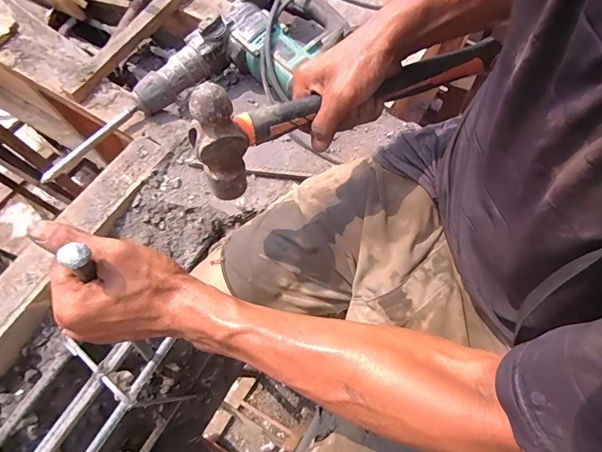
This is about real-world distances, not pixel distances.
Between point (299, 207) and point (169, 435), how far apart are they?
54.6 centimetres

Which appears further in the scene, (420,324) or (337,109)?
(420,324)

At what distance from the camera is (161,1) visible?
0.739 metres

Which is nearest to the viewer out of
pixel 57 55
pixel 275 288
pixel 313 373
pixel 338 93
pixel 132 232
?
pixel 313 373

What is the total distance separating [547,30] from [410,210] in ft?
0.754

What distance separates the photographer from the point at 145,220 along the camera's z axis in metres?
0.612

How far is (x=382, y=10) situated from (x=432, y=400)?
1.083 ft

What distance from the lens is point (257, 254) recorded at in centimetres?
46.6

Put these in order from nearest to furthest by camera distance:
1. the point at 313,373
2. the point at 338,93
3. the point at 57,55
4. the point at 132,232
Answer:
the point at 313,373 < the point at 338,93 < the point at 132,232 < the point at 57,55

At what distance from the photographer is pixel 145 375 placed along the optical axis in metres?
0.554

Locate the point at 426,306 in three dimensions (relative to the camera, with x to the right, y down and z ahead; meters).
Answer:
(0.135, 0.086, 0.396)

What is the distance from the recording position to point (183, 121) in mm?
664

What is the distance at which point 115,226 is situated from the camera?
2.009ft

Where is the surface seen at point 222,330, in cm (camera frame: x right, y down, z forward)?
(-5.8, 7.9, 29.3)

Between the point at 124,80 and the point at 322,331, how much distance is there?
2.373 feet

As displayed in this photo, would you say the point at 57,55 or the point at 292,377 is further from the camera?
the point at 57,55

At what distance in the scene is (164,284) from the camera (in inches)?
11.97

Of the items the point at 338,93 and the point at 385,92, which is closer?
the point at 338,93

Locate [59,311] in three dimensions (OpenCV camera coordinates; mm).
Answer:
(-170, 60, 284)

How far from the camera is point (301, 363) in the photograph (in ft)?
0.910

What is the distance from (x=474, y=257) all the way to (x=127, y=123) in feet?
1.899

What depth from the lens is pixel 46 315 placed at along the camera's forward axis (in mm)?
578

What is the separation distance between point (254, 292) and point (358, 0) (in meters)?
0.629
